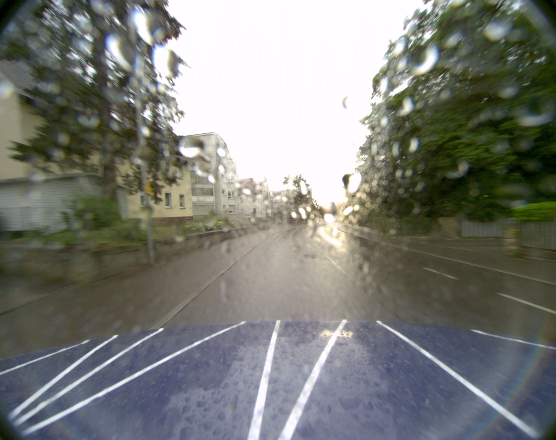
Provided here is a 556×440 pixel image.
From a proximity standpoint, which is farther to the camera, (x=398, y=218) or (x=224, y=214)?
(x=224, y=214)

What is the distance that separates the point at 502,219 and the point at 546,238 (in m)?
6.50

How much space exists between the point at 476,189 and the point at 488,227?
2.37 meters

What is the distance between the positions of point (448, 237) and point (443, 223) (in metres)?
0.94

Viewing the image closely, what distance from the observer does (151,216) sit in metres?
15.5

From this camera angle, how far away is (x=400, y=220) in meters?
13.6

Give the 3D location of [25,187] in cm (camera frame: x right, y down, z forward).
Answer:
(-780, -105, 599)

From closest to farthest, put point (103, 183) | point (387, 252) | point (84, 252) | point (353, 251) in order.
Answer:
1. point (84, 252)
2. point (103, 183)
3. point (353, 251)
4. point (387, 252)

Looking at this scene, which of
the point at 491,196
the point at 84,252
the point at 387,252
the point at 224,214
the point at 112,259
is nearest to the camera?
the point at 84,252

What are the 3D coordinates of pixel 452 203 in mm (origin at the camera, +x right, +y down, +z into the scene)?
(10008, -1053, 11271)

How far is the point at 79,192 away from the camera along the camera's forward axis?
7047 mm

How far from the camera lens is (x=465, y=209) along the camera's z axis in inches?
434

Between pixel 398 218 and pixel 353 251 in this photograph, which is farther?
pixel 398 218

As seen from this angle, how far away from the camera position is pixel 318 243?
43.3 feet

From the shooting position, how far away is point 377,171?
1688 centimetres

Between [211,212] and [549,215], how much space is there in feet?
106

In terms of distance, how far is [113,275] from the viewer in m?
5.13

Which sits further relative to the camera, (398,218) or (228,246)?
(398,218)

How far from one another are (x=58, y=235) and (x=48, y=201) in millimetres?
1127

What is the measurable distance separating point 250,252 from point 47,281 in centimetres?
673

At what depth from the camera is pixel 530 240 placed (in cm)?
594

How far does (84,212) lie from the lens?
5.76 m

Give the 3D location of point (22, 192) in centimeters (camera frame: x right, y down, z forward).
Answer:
(-793, -91, 603)
